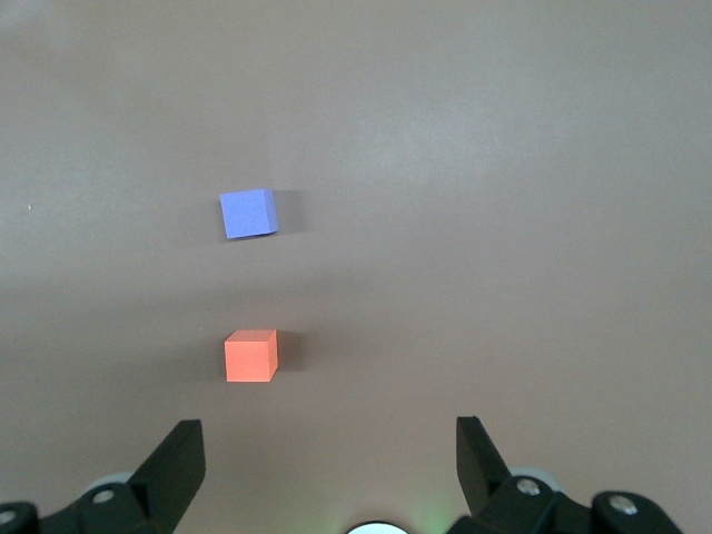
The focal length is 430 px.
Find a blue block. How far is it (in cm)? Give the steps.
Position in the image: (248, 210)
Edge pixels: (246, 191), (252, 235)
Size in pixels = √((252 − 246)² + (235 − 191)²) = 44 px
Real size ≈ 6.0 cm
Distance from the camera = focal length × real size / size in pixels = 430 × 6.0 / 44 = 58.6 cm
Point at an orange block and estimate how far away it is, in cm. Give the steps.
Position in the image: (250, 349)
Edge pixels: (250, 330), (252, 380)
Size in pixels = √((252 − 250)² + (380 − 330)²) = 50 px
Real size ≈ 7.4 cm
Distance from the camera = focal length × real size / size in pixels = 430 × 7.4 / 50 = 63.6 cm
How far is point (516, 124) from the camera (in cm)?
61.0
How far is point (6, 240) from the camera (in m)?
0.66
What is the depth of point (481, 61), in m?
0.60
